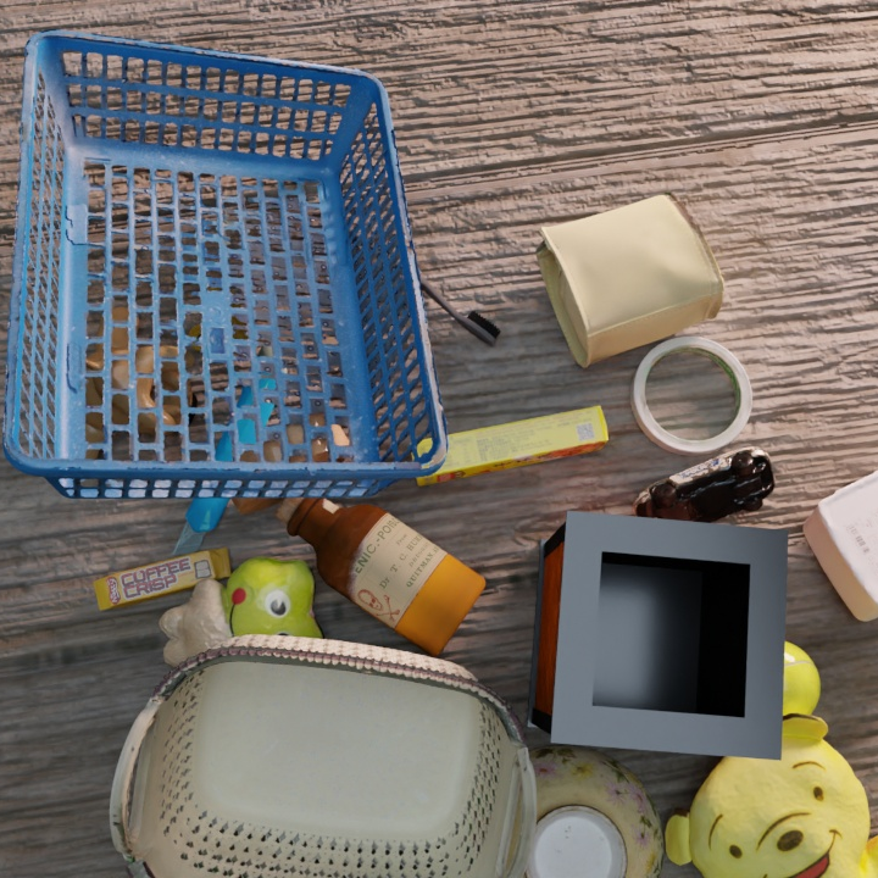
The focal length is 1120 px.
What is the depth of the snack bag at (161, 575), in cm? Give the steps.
Endpoints: (95, 595), (230, 561)
Physical size ≈ 10.3 cm
Size in the image = √((230 − 95)² + (595 − 561)²) = 139 px
Distance from the camera = focal length × physical size ÷ size in the image = 1120 × 10.3 ÷ 139 = 83.0 cm
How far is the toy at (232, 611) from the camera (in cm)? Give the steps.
Endpoints: (160, 622), (313, 592)
Physical size ≈ 11.3 cm
Size in the image = √((313 − 160)² + (622 − 592)²) = 156 px
Distance from the camera = focal length × physical size ÷ size in the image = 1120 × 11.3 ÷ 156 = 81.1 cm
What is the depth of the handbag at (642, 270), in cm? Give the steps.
Endpoints: (551, 305), (709, 249)
Physical size ≈ 13.0 cm
Size in the image = √((709 − 551)² + (305 − 249)²) = 168 px
Distance from the camera = focal length × physical size ÷ size in the image = 1120 × 13.0 ÷ 168 = 86.7 cm
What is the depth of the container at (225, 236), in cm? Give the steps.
Endpoints: (225, 52), (225, 498)
Physical size ≈ 30.5 cm
Size in the image = 498 − 52 = 446 px
Distance from the camera = focal length × physical size ÷ size in the image = 1120 × 30.5 ÷ 446 = 76.6 cm
